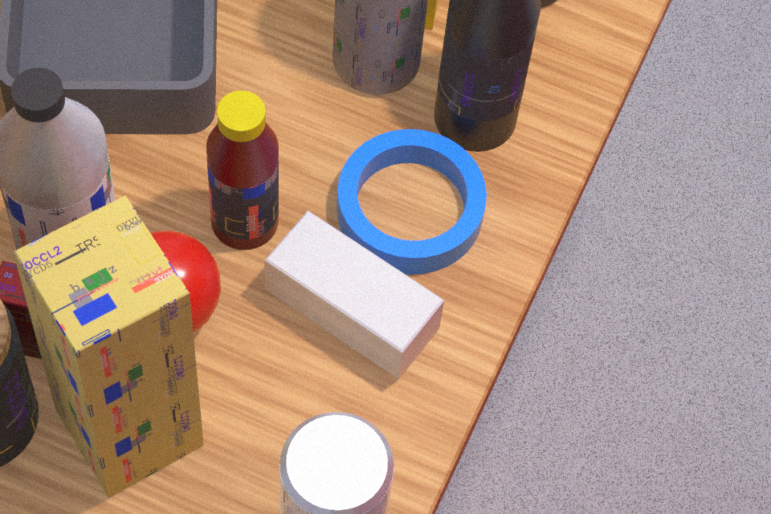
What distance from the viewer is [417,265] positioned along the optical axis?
1.23 metres

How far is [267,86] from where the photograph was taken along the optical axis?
1.31 metres

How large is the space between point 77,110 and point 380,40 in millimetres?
242

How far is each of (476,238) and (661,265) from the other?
3.217 feet

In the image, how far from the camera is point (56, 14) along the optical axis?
52.27 inches

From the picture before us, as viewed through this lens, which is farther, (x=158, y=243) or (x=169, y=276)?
(x=158, y=243)

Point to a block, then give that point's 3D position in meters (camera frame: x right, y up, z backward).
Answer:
(353, 294), at (-0.021, -0.024, -1.185)

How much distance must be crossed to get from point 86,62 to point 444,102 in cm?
26.3

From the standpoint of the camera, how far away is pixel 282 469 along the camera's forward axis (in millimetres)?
1045

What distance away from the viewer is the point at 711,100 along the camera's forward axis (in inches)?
91.30

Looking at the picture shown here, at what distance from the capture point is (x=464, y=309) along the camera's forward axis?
1234 mm

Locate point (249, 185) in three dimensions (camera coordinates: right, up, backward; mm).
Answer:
(-88, 46, -1172)

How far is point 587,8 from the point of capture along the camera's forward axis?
135.9 cm

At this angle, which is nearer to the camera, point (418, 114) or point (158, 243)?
point (158, 243)

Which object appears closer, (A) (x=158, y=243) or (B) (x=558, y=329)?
(A) (x=158, y=243)

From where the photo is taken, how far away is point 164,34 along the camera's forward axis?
1.32 metres

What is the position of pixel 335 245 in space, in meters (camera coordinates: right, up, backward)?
(-0.033, 0.008, -1.202)

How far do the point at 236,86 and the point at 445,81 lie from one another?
0.16 meters

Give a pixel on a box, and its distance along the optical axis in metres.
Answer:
(115, 343), 0.984 metres
